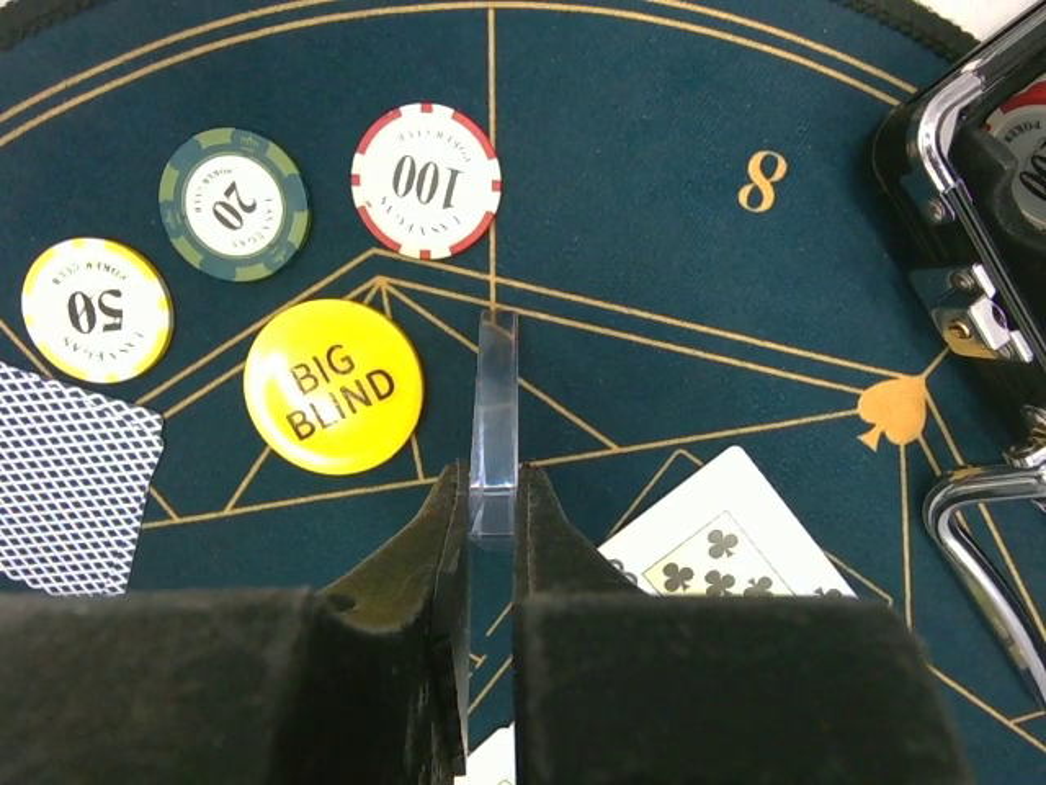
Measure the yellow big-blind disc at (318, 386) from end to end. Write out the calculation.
Real span ~ 5.0 cm
Edges: (244, 386), (422, 386)
Span in pixels = 422 - 244 = 178 px
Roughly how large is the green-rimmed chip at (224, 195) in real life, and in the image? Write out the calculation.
Real span ~ 4.0 cm
Edges: (178, 149), (288, 259)
Span in pixels = sqrt((288 - 178)**2 + (259 - 149)**2) = 156 px
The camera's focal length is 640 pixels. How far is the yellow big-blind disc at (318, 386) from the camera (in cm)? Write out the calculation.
Distance from the camera = focal length * real span / span in pixels = 640 * 5.0 / 178 = 18.0 cm
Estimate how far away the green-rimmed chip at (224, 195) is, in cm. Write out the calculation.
Distance from the camera = focal length * real span / span in pixels = 640 * 4.0 / 156 = 16.4 cm
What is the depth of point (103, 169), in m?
0.17
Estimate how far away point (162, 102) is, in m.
0.17
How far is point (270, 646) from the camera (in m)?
0.04
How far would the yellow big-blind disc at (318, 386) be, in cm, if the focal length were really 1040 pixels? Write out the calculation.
Distance from the camera = focal length * real span / span in pixels = 1040 * 5.0 / 178 = 29.2 cm
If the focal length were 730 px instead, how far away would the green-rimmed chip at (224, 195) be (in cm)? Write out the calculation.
Distance from the camera = focal length * real span / span in pixels = 730 * 4.0 / 156 = 18.7 cm
